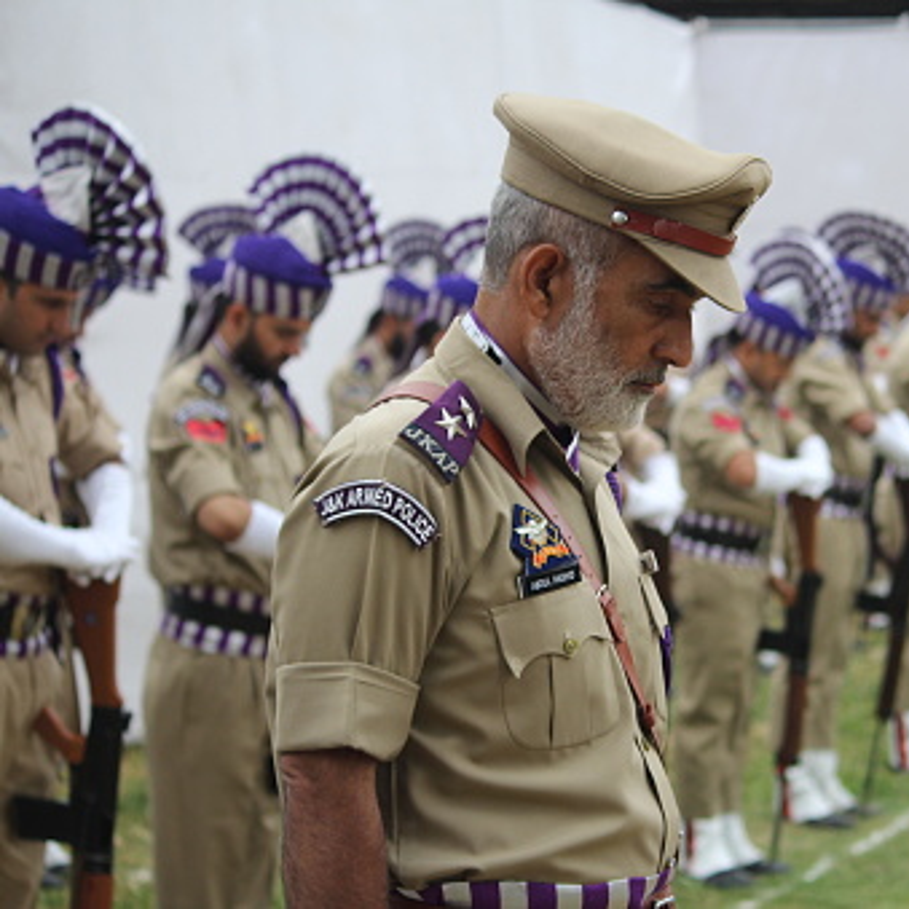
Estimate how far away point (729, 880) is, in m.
6.543
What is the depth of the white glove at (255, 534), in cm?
453.5
